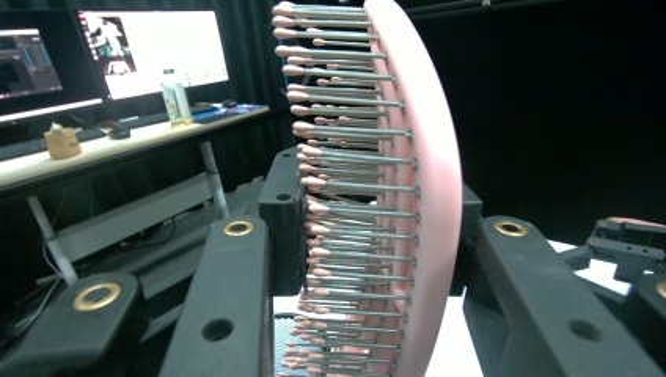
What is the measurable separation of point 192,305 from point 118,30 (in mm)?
1706

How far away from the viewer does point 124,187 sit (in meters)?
1.821

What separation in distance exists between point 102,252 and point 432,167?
86.85 inches

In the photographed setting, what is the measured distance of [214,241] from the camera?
72mm

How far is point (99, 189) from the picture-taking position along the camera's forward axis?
173.1cm

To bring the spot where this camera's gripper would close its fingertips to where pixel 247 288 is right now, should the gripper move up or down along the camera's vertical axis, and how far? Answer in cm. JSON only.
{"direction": "down", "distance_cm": 2.2}

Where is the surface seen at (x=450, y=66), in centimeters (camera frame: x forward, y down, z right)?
(114.9, -41.2, 39.5)

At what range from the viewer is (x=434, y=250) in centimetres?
7.6

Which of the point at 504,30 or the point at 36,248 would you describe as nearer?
the point at 504,30

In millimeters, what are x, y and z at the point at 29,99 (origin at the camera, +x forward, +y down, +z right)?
(1225, -322, -1100)

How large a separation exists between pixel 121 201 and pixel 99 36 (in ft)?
2.827

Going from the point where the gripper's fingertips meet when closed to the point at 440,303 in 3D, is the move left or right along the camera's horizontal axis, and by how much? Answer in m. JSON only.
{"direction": "right", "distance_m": 0.020}

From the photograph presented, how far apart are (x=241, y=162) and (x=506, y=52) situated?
1.890m

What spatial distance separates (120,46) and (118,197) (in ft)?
2.631

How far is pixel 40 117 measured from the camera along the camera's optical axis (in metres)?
1.254

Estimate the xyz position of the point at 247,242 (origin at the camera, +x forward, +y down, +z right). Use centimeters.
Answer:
(7.2, 1.1, -1.8)

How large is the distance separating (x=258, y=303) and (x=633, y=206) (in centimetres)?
124.5

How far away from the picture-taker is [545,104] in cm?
100.5

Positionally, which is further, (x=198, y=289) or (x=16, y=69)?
(x=16, y=69)

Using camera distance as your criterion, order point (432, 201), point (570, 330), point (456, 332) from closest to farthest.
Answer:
point (570, 330) → point (432, 201) → point (456, 332)

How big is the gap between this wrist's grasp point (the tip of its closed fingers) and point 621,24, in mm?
1095

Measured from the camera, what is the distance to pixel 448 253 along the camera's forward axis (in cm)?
7.5

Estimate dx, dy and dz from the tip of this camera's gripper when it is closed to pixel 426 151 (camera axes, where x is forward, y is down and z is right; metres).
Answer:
(-0.033, -0.003, 0.016)

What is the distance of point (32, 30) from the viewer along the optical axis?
119.3 centimetres

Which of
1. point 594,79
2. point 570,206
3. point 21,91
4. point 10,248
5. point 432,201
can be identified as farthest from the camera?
point 10,248

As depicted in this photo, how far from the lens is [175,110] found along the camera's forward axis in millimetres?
1284

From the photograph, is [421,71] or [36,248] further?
[36,248]
